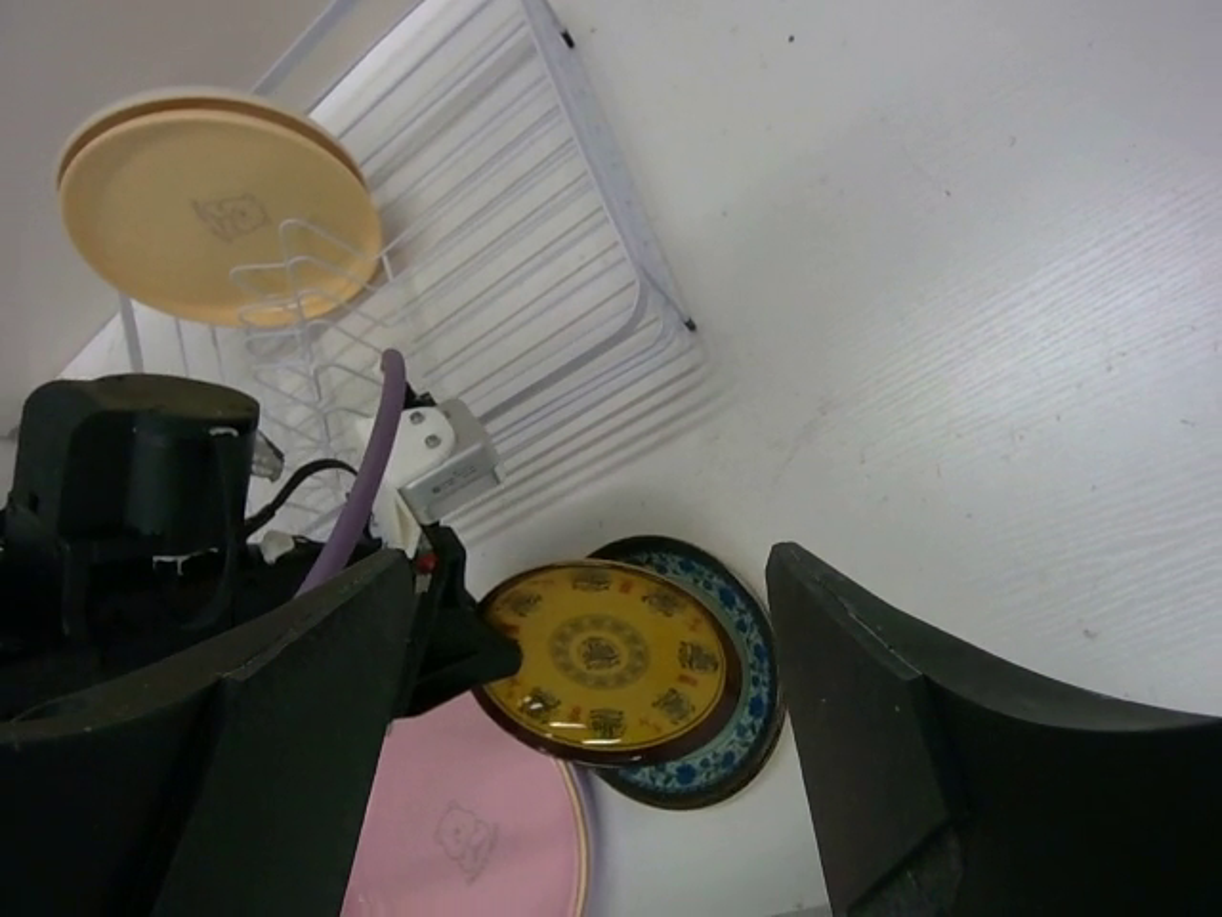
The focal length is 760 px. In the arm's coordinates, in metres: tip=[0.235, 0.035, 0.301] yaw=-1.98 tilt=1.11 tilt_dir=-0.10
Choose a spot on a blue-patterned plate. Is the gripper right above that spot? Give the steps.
Blue-patterned plate: pixel (697, 782)
Where the gripper would land: (887, 568)
Offset right in the image ≈ -0.103 m
Offset up in the image ≈ -0.114 m
Image right, in the arm's axes = (cos(yaw), sin(yaw)) = (cos(-1.98), sin(-1.98)) = (-0.398, -0.917)
Image up, in the arm's axes = (-sin(yaw), cos(yaw)) = (0.917, -0.398)
Move = offset right × image right + offset up × image up = -0.103 × (-0.398, -0.917) + (-0.114) × (0.917, -0.398) = (-0.064, 0.140) m
Target = tip + move = (0.235, 0.035) + (-0.064, 0.140) = (0.171, 0.175) m
Distance to move = √((-0.064)² + 0.140²) = 0.154 m
Lined up (within 0.02 m)? 0.154 ≥ 0.02, so no
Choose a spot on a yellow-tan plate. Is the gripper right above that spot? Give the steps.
Yellow-tan plate: pixel (631, 679)
Where the gripper would land: (887, 568)
Offset right in the image ≈ -0.130 m
Offset up in the image ≈ -0.057 m
Image right, in the arm's axes = (cos(yaw), sin(yaw)) = (cos(-1.98), sin(-1.98)) = (-0.398, -0.917)
Image up, in the arm's axes = (-sin(yaw), cos(yaw)) = (0.917, -0.398)
Move = offset right × image right + offset up × image up = -0.130 × (-0.398, -0.917) + (-0.057) × (0.917, -0.398) = (-0.001, 0.142) m
Target = tip + move = (0.235, 0.035) + (-0.001, 0.142) = (0.234, 0.177) m
Distance to move = √((-0.001)² + 0.142²) = 0.142 m
Lined up (within 0.02 m)? 0.142 ≥ 0.02, so no
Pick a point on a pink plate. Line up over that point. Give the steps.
Pink plate: pixel (472, 830)
Where the gripper would land: (887, 568)
Offset right in the image ≈ -0.262 m
Offset up in the image ≈ -0.164 m
Image right, in the arm's axes = (cos(yaw), sin(yaw)) = (cos(-1.98), sin(-1.98)) = (-0.398, -0.917)
Image up, in the arm's axes = (-sin(yaw), cos(yaw)) = (0.917, -0.398)
Move = offset right × image right + offset up × image up = -0.262 × (-0.398, -0.917) + (-0.164) × (0.917, -0.398) = (-0.046, 0.306) m
Target = tip + move = (0.235, 0.035) + (-0.046, 0.306) = (0.189, 0.341) m
Distance to move = √((-0.046)² + 0.306²) = 0.309 m
Lined up before the move (within 0.02 m)? 0.309 ≥ 0.02, so no
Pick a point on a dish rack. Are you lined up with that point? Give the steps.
Dish rack: pixel (524, 295)
Where the gripper would land: (887, 568)
Offset right in the image ≈ -0.229 m
Offset up in the image ≈ 0.191 m
Image right, in the arm's axes = (cos(yaw), sin(yaw)) = (cos(-1.98), sin(-1.98)) = (-0.398, -0.917)
Image up, in the arm's axes = (-sin(yaw), cos(yaw)) = (0.917, -0.398)
Move = offset right × image right + offset up × image up = -0.229 × (-0.398, -0.917) + 0.191 × (0.917, -0.398) = (0.266, 0.134) m
Target = tip + move = (0.235, 0.035) + (0.266, 0.134) = (0.501, 0.169) m
Distance to move = √(0.266² + 0.134²) = 0.298 m
Lined up (within 0.02 m)? 0.298 ≥ 0.02, so no
